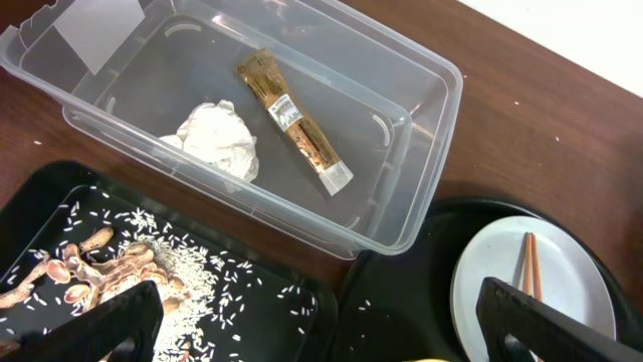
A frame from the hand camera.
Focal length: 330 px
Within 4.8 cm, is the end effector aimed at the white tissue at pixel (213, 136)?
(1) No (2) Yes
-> (1)
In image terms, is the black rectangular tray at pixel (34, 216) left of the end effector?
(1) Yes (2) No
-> (1)
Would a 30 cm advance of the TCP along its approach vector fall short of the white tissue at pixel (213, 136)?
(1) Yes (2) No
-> (2)
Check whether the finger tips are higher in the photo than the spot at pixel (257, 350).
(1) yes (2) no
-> (1)
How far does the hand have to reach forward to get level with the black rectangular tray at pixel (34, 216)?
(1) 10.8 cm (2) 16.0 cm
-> (2)
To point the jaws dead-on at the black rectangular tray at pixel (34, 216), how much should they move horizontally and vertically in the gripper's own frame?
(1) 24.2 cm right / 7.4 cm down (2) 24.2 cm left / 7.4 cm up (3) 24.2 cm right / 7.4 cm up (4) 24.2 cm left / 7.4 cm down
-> (4)
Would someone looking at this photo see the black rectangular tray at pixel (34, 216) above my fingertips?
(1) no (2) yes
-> (2)
